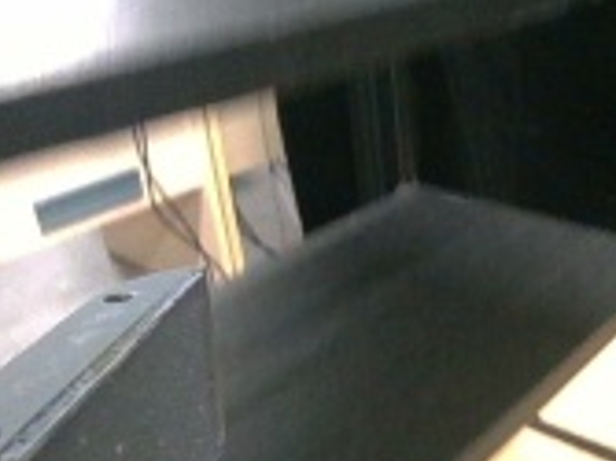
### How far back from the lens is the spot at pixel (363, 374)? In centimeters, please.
Roughly 37.2 cm.

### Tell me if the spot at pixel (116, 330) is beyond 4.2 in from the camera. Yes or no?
no

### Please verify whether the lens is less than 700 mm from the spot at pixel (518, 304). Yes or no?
yes

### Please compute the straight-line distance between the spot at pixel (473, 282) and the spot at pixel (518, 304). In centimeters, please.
They're about 3.5 cm apart.

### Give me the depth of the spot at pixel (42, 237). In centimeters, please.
Approximately 175.7 cm.

